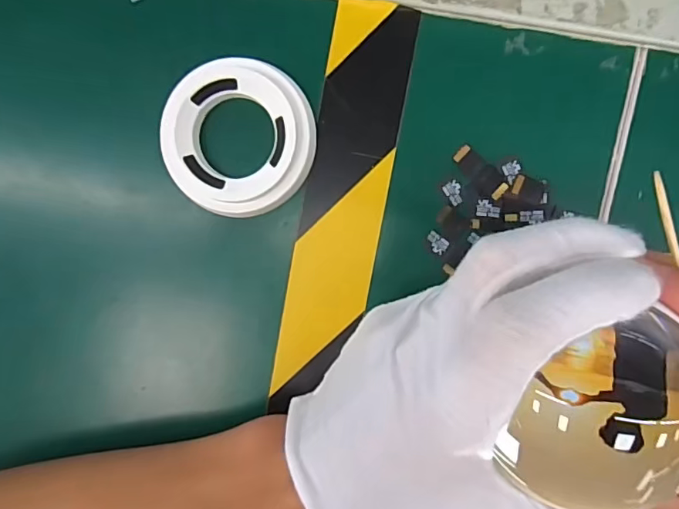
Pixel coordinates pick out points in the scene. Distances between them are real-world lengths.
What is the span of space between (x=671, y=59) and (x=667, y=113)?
0.077 ft

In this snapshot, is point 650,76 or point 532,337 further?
point 650,76

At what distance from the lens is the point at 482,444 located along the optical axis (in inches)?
5.94

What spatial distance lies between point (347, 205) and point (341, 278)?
35mm

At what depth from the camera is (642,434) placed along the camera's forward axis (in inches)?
5.85

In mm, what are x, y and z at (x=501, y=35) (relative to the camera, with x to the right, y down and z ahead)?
(73, -99, 225)

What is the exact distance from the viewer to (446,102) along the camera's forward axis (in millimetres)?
230

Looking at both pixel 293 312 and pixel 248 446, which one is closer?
pixel 248 446

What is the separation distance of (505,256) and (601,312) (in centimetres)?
3.2

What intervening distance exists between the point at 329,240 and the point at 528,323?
124 millimetres

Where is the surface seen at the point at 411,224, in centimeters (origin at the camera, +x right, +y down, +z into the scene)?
(3.4, -1.4, 23.6)

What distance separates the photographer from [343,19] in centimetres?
23.3

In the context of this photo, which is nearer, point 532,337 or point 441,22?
point 532,337

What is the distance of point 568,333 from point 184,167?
0.588 feet

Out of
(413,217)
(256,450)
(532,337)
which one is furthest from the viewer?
(413,217)

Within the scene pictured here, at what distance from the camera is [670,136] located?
0.726 feet

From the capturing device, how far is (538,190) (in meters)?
0.229

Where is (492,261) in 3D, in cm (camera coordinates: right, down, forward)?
(4.8, 0.2, 15.5)

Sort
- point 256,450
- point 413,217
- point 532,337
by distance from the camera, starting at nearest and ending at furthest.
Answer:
point 532,337 < point 256,450 < point 413,217

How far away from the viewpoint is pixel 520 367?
5.40 inches

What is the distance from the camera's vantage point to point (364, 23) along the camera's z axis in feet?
0.761

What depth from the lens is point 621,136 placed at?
22.3 cm

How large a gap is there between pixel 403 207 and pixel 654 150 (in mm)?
115
